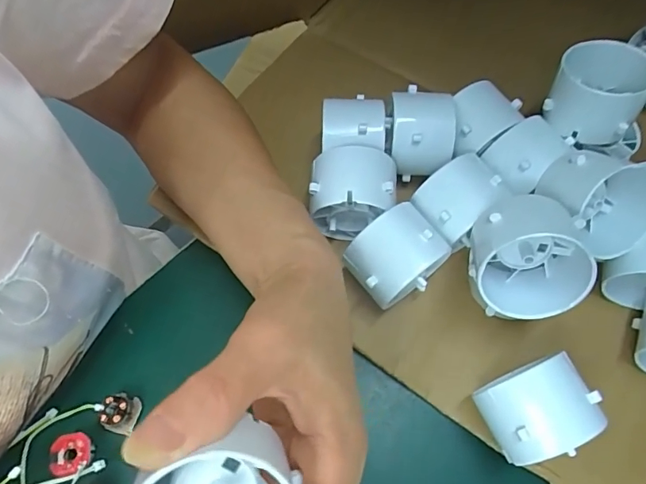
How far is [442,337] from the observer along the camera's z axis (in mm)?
259

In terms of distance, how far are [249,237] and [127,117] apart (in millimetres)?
118

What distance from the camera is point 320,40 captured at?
0.371 meters

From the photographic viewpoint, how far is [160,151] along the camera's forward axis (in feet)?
0.877

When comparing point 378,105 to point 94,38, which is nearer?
point 94,38

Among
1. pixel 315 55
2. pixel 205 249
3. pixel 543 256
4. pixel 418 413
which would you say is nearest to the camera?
pixel 543 256

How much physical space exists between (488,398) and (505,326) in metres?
0.061

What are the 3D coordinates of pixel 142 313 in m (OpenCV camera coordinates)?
(-0.108, 0.042, 0.279)

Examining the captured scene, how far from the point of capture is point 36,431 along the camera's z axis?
0.812 ft

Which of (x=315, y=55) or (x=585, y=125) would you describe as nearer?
(x=585, y=125)

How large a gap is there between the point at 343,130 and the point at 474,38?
27.9 centimetres

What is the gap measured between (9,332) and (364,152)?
0.602ft

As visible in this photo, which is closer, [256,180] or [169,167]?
[256,180]

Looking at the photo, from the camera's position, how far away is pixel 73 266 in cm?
19.8

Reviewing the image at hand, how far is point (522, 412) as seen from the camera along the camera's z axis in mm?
207

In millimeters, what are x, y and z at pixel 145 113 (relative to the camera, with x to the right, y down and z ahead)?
(-101, -73, 266)

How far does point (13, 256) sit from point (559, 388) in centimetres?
22.9

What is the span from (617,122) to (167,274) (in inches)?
10.66

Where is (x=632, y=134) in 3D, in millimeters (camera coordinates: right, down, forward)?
(181, -63, 272)

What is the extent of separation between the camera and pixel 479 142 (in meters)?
0.262

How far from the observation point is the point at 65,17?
191 mm

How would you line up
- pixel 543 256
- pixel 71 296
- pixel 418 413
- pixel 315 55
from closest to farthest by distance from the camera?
pixel 71 296 < pixel 543 256 < pixel 418 413 < pixel 315 55

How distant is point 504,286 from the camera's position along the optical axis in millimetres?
239
